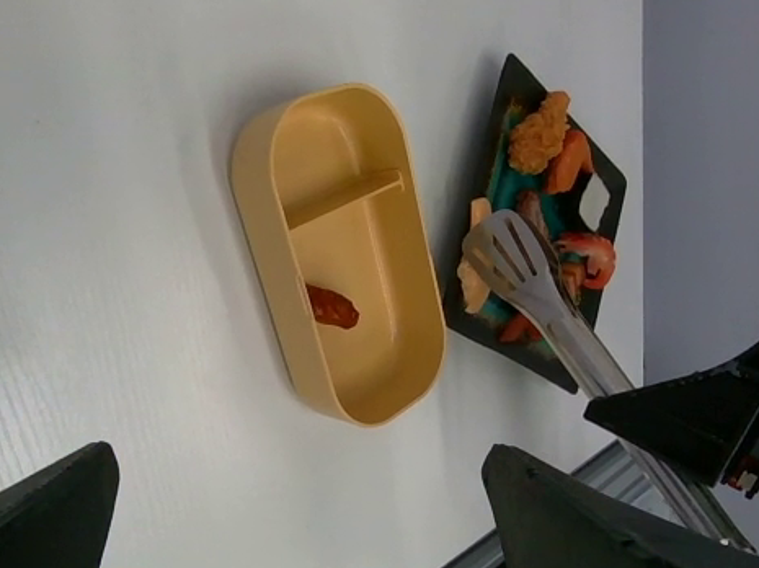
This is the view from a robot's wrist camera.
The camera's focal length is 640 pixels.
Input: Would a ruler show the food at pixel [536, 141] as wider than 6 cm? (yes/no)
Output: no
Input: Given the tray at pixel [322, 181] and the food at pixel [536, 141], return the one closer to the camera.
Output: Of the tray at pixel [322, 181] and the food at pixel [536, 141], the camera is closer to the tray.
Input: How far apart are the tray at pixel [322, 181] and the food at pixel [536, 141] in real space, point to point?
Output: The segment joining the tray at pixel [322, 181] and the food at pixel [536, 141] has a length of 185 mm.
